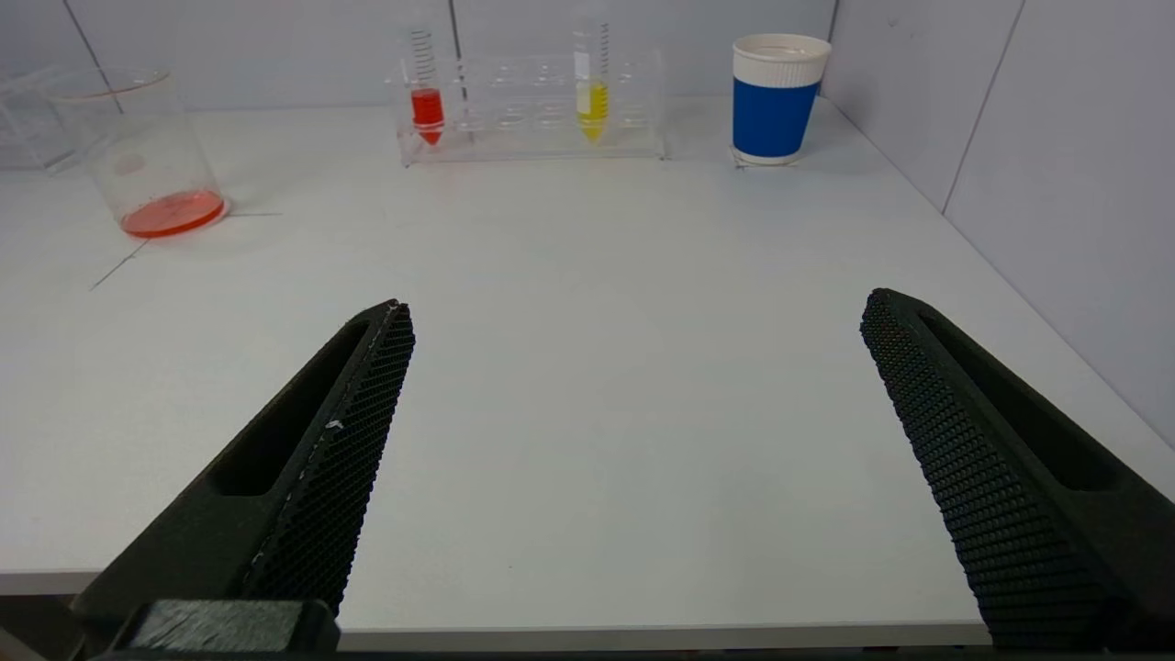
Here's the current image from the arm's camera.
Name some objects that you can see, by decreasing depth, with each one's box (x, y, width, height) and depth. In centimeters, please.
clear test tube rack: [389, 50, 277, 117], 60.4 cm
test tube with red liquid: [409, 25, 35, 120], 52.0 cm
test tube with yellow liquid: [574, 0, 36, 144], 48.0 cm
blue paper cup: [733, 34, 99, 131], 46.4 cm
clear plastic cup: [44, 68, 185, 170], 39.4 cm

